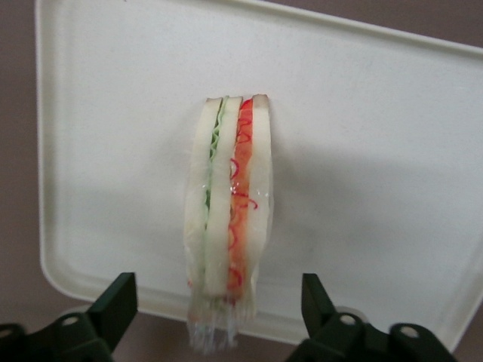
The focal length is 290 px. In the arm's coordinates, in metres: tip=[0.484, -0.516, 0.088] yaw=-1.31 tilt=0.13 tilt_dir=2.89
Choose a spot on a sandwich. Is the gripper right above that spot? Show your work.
Sandwich: pixel (231, 200)
Spot straight below the gripper: (221, 278)
Error right in the image ≈ 0.005 m
Error up in the image ≈ 0.043 m
Image right, in the arm's axes = (cos(yaw), sin(yaw)) = (cos(-1.31), sin(-1.31)) = (0.258, -0.966)
Image up, in the arm's axes = (-sin(yaw), cos(yaw)) = (0.966, 0.258)
Move = error right × image right + error up × image up = 0.005 × (0.258, -0.966) + 0.043 × (0.966, 0.258) = (0.043, 0.006) m
Target = tip + move = (0.484, -0.516) + (0.043, 0.006) = (0.527, -0.510) m
Length of the move = √(0.043² + 0.006²) = 0.043 m
Lined up (within 0.02 m)? 0.043 ≥ 0.02, so no
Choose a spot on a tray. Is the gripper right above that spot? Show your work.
Tray: pixel (377, 151)
Spot straight below the gripper: (221, 278)
Error right in the image ≈ 0.109 m
Error up in the image ≈ 0.057 m
Image right, in the arm's axes = (cos(yaw), sin(yaw)) = (cos(-1.31), sin(-1.31)) = (0.258, -0.966)
Image up, in the arm's axes = (-sin(yaw), cos(yaw)) = (0.966, 0.258)
Move = error right × image right + error up × image up = 0.109 × (0.258, -0.966) + 0.057 × (0.966, 0.258) = (0.083, -0.091) m
Target = tip + move = (0.484, -0.516) + (0.083, -0.091) = (0.567, -0.607) m
Length of the move = √(0.083² + (-0.091)²) = 0.123 m
Lined up (within 0.02 m)? 0.123 ≥ 0.02, so no
